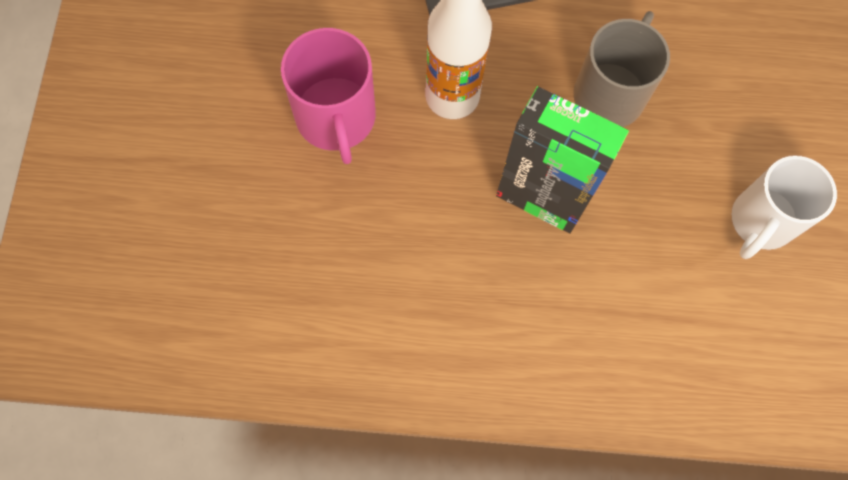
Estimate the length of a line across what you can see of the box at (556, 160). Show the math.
Real span: about 8.7 cm
Edge pixels: (512, 138), (600, 182)
Span in the image = sqrt((600 - 512)^2 + (182 - 138)^2) = 98 px
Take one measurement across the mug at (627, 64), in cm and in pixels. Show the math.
Real span: about 8.1 cm
Edge pixels: (590, 46), (659, 80)
Span in the image = sqrt((659 - 590)^2 + (80 - 46)^2) = 77 px
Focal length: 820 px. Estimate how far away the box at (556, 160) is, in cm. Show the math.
Depth = focal length * real span / span in the image = 820 * 8.7 / 98 = 72.8 cm
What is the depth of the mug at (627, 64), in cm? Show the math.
Depth = focal length * real span / span in the image = 820 * 8.1 / 77 = 86.3 cm
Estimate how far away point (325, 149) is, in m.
0.880
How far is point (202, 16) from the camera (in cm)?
92.8
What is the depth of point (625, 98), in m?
0.828
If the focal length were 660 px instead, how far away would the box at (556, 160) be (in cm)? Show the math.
Depth = focal length * real span / span in the image = 660 * 8.7 / 98 = 58.6 cm
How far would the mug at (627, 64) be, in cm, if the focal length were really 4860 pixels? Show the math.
Depth = focal length * real span / span in the image = 4860 * 8.1 / 77 = 511.2 cm
